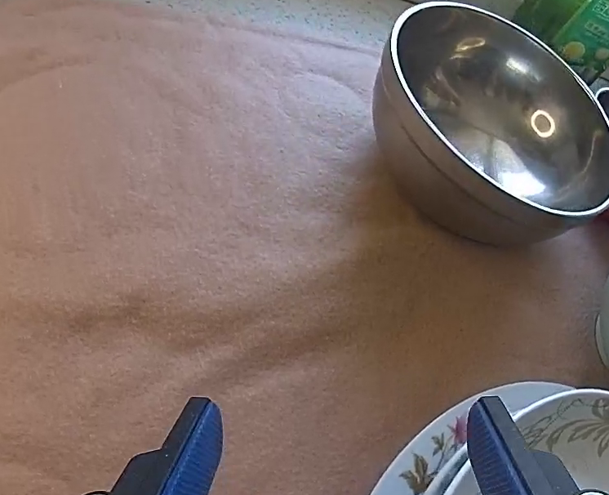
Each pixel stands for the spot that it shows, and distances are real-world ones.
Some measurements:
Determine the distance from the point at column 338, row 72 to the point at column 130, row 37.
Roughly 13.0 centimetres in a straight line.
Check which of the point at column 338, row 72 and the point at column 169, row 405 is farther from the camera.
the point at column 338, row 72
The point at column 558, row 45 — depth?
Around 36.8 centimetres.
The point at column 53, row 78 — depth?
I'd estimate 24.1 centimetres.
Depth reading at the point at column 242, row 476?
Around 18.2 centimetres.
